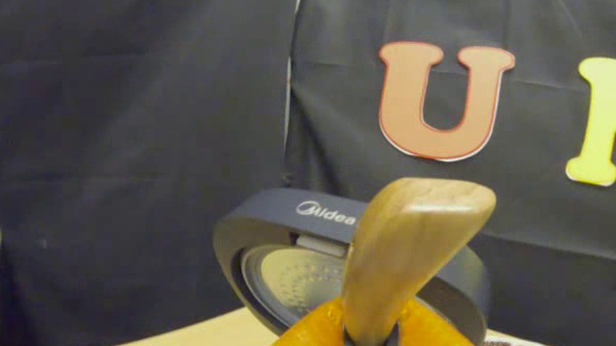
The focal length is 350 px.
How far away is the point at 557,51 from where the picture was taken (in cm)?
51.8

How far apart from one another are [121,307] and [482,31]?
4.665 ft

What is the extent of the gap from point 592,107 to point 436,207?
27.78 inches

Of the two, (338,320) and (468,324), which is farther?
(468,324)

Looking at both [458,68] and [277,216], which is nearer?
[277,216]

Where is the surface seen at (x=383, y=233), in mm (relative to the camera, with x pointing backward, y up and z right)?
(-85, -18, 19)

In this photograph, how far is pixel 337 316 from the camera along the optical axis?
0.121 meters

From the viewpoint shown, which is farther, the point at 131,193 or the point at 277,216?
the point at 131,193

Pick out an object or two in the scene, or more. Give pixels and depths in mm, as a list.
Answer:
- wooden spoon (406,251): 85 mm

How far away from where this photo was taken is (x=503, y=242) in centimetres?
62.9

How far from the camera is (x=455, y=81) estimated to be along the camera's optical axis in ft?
2.124

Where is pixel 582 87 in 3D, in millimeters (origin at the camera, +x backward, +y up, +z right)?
(-500, 203, 560)

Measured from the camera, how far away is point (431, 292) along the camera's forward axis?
0.164 metres

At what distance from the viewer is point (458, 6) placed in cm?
62.0

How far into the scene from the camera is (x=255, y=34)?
82.5 centimetres

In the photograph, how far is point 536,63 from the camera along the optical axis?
0.549 metres

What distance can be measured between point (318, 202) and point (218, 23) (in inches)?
33.52

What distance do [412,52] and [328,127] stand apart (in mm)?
300
